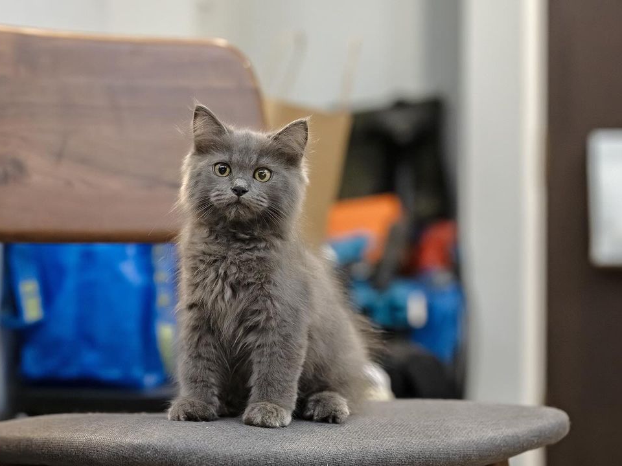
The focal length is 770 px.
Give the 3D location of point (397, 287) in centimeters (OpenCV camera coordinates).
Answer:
(37, 23, 325)

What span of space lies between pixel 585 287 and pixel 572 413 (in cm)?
42

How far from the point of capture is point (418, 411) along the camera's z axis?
1047 millimetres

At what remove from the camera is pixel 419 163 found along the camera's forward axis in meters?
3.77

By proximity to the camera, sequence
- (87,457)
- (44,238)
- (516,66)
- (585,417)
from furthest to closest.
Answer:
(516,66) > (585,417) > (44,238) > (87,457)

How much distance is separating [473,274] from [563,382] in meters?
0.76

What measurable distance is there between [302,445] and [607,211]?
1.98 metres

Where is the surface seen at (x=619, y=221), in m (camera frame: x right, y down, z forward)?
(0.99, -0.04, 2.46)

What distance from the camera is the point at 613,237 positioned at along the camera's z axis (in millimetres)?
2467

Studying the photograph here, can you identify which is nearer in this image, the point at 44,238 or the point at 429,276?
the point at 44,238

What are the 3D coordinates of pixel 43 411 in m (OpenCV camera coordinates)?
(-0.70, 0.47, 2.02)

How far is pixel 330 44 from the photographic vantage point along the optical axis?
4157 mm

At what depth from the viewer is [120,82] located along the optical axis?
4.52 ft

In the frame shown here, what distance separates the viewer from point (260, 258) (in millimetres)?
972

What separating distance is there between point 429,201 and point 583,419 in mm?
1394

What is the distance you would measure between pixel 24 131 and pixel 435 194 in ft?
8.60

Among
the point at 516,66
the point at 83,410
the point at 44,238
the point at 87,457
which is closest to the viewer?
the point at 87,457

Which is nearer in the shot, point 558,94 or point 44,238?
point 44,238

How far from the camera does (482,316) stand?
3193 mm

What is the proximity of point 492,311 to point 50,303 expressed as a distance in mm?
1797

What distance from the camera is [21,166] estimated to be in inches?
50.3

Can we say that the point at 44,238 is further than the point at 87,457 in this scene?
Yes

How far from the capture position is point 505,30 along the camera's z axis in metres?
3.09
